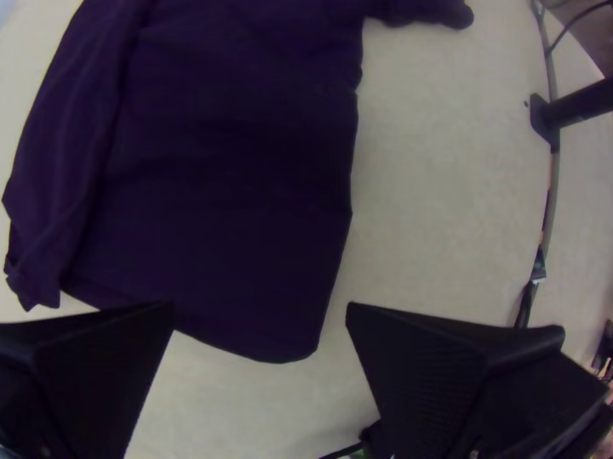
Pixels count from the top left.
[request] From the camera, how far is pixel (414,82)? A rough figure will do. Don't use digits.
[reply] twenty-one centimetres
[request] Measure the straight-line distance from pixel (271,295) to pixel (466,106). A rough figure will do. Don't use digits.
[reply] twenty-three centimetres
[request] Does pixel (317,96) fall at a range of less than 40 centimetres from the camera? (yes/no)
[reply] yes
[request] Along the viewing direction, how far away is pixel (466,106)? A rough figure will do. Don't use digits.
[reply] twenty-two centimetres
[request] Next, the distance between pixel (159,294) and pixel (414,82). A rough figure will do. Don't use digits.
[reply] twenty-six centimetres
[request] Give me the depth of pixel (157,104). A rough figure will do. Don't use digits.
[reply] nineteen centimetres
